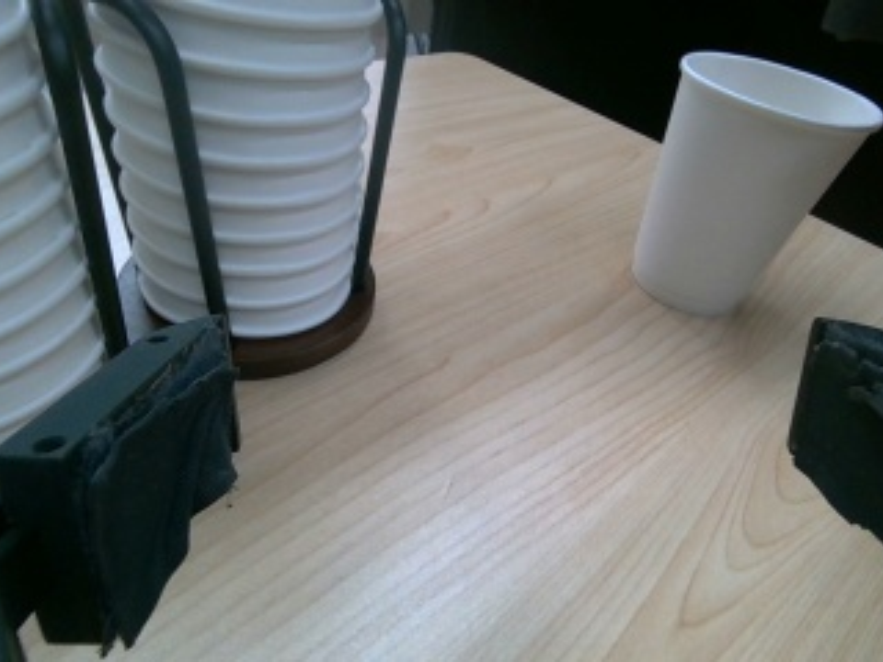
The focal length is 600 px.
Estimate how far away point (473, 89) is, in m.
0.536
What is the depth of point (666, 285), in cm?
30.9
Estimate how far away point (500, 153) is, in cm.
43.4
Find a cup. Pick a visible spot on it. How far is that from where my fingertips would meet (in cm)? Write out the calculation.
Where the fingertips would meet: pixel (502, 370), depth ~ 11.4 cm
Cup: pixel (768, 131), depth ~ 24.4 cm
Ahead = object depth - fingertip depth = 24.4 - 11.4 = 13.0 cm
Right of the fingertips ~ 12.0 cm
Down from the fingertips ~ -8.9 cm
Straight-line distance = sqrt(ahead**2 + right**2 + down**2) = sqrt(13.0**2 + 12.0**2 + (-8.9)**2) = 19.8 cm
